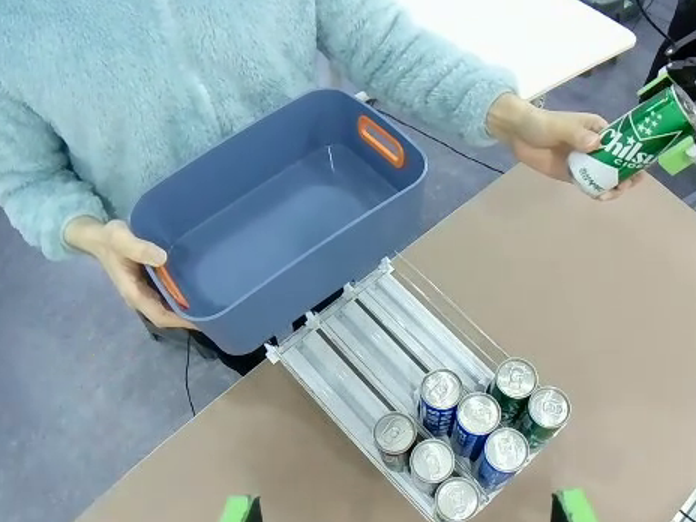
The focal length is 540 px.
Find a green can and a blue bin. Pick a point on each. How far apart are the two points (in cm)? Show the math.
Green can: pixel (545, 419), depth ≈ 61.4 cm
Blue bin: pixel (281, 216), depth ≈ 63.5 cm
Difference across the image ≈ 39.8 cm
Depth difference = 63.5 - 61.4 = 2.1 cm
Straight-line distance = √(difference across the image² + depth difference²) = √(39.8² + 2.1²) = 39.9 cm
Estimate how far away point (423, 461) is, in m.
0.611
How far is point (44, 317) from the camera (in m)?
1.791
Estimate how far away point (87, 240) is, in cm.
51.4
